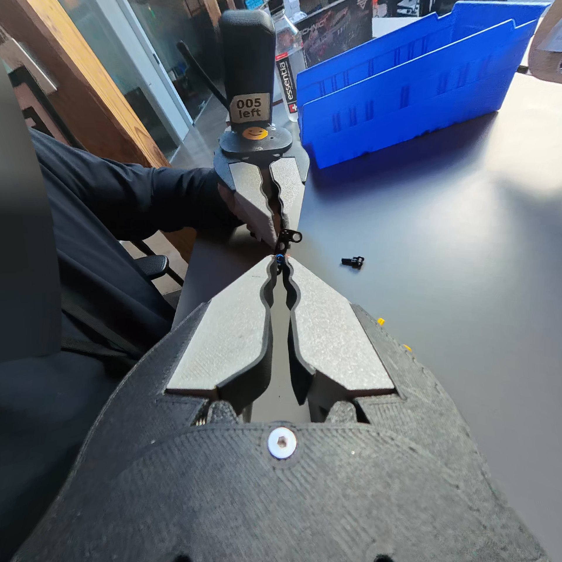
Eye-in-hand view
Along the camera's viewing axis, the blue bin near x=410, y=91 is 318 mm out.
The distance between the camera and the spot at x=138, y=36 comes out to 3668 mm.
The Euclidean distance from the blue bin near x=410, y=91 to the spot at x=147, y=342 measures 503 mm.
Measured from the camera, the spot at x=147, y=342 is 339 mm away.
